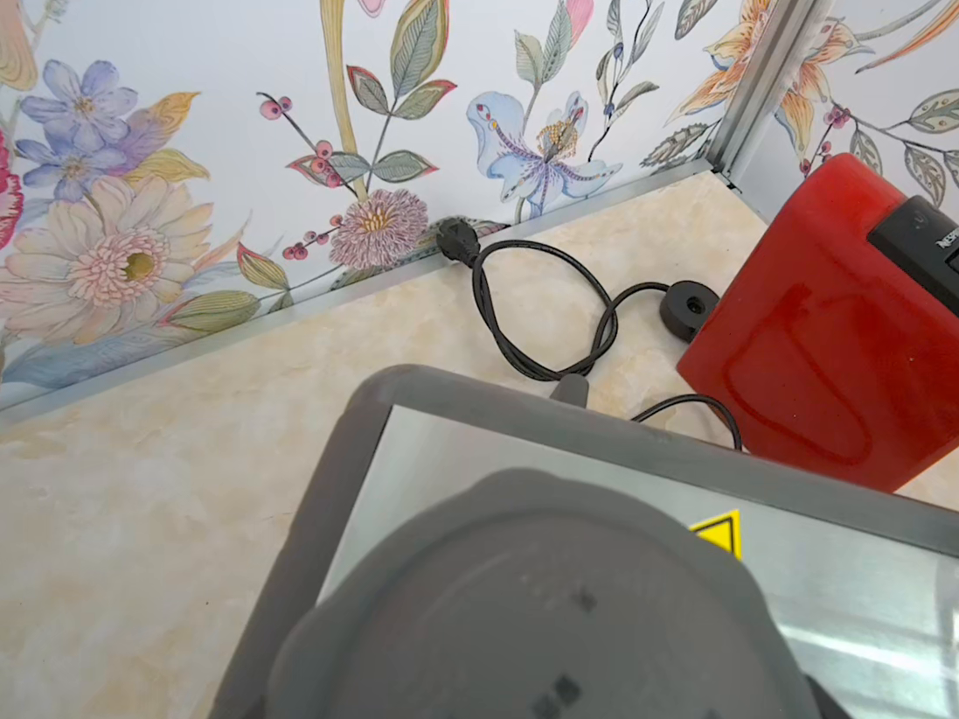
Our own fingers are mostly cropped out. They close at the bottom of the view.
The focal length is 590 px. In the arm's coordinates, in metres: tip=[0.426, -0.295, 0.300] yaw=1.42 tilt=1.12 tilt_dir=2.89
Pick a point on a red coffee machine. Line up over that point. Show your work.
Red coffee machine: pixel (878, 344)
Where the gripper would land: (547, 713)
Error right in the picture ≈ 0.250 m
Error up in the picture ≈ 0.230 m
Picture right, in the arm's axes = (cos(yaw), sin(yaw)) = (cos(1.42), sin(1.42)) = (0.150, 0.989)
Picture up, in the arm's axes = (-sin(yaw), cos(yaw)) = (-0.989, 0.150)
Move = error right · picture right + error up · picture up = 0.250 · (0.150, 0.989) + 0.230 · (-0.989, 0.150) = (-0.190, 0.282) m
Goal = tip + move = (0.426, -0.295) + (-0.190, 0.282) = (0.236, -0.013) m
Distance to move = √((-0.190)² + 0.282²) = 0.340 m
Lined up to begin with (within 0.02 m)? 0.340 ≥ 0.02, so no
